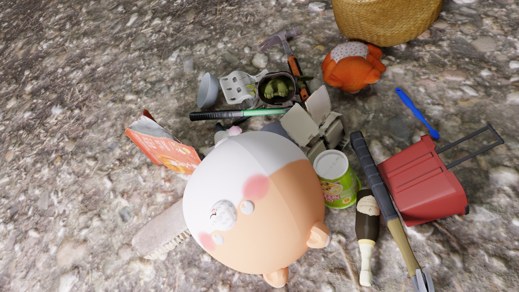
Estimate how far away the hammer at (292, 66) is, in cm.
107.0
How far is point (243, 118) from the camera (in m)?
1.011
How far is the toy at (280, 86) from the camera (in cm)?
93.7
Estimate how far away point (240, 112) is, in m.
0.949
